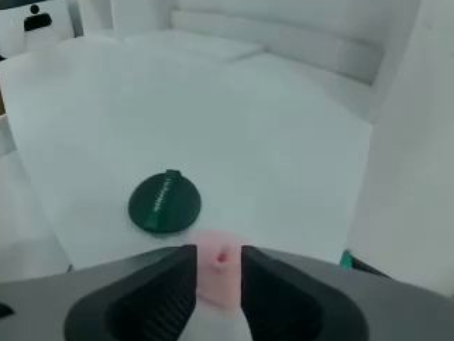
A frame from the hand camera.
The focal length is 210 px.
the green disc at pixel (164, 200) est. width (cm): 5.2
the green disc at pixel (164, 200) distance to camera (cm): 15.0
